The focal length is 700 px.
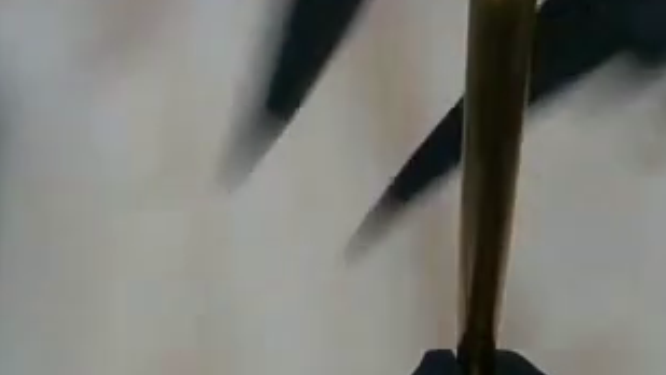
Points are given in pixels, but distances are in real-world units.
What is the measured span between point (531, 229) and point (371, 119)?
0.091 m

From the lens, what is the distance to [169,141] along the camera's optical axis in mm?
332

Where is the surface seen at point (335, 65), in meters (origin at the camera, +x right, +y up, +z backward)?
(0.002, 0.059, -0.352)

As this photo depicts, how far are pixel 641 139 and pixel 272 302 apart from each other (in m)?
0.188

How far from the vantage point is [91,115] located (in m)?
0.342

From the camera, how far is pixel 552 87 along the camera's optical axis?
0.459 feet

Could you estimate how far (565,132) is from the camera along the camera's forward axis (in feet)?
1.071

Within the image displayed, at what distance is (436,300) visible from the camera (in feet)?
0.934

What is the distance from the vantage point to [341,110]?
1.107ft

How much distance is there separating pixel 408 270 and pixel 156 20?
18.5cm

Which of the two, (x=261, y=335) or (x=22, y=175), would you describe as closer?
(x=261, y=335)

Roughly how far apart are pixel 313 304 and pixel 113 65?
0.525 feet

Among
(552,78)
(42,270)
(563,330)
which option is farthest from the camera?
(42,270)

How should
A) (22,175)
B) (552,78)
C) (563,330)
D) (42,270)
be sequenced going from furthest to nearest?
(22,175) → (42,270) → (563,330) → (552,78)

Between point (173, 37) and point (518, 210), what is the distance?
0.190 meters

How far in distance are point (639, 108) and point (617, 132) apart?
0.063 feet

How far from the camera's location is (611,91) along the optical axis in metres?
0.338

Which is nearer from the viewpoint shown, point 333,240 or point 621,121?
point 333,240

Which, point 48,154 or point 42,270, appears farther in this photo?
point 48,154

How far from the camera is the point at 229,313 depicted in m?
0.286

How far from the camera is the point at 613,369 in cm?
26.4

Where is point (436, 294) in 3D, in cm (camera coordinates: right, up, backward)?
(4.3, -4.5, -28.6)

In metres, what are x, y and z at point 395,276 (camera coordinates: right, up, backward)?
(0.027, -0.038, -0.291)
